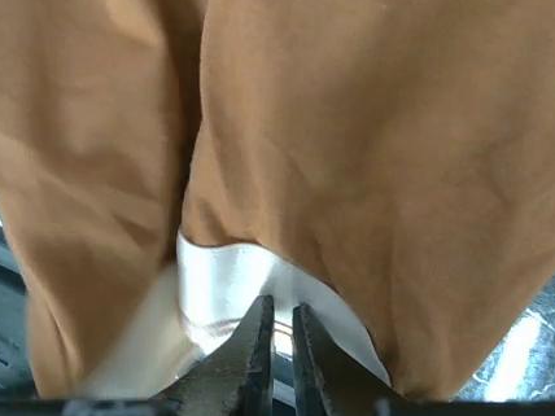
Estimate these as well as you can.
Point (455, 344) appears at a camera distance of eleven centimetres.
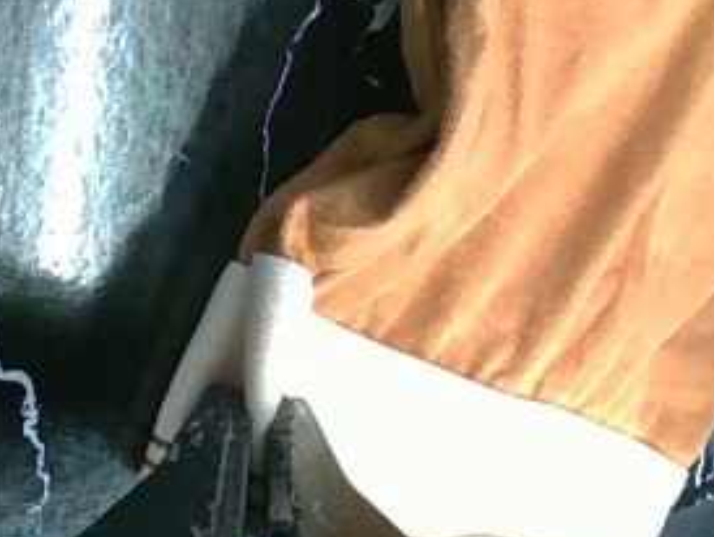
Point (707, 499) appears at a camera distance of thirty-two centimetres.
